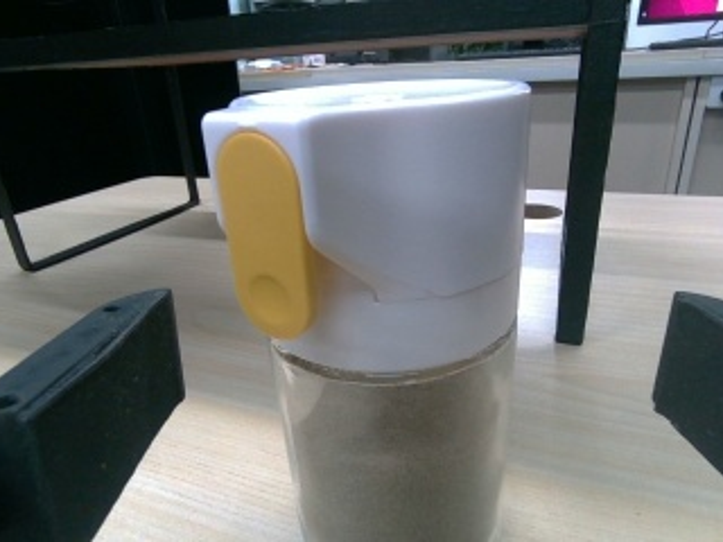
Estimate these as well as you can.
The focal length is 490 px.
Report the depth value at pixel x=157, y=376. 8.4 cm
the depth at pixel x=430, y=448? 13.6 cm
Which is closer to the camera if you compare pixel x=337, y=520 and pixel x=245, y=504? Pixel x=337, y=520
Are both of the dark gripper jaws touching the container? No, there is a gap between the jaws and the container.
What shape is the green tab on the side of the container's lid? The tab is yellow, not green, and it is a long shape with rounded ends.
Depth comparison between the shaker located at x=396, y=306 and pixel x=586, y=459: which is farther? Pixel x=586, y=459
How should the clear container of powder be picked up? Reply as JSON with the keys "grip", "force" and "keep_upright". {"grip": "around the sides of the clear body", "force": "gentle but firm", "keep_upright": true}
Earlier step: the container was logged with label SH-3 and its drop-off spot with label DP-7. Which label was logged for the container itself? SH-3
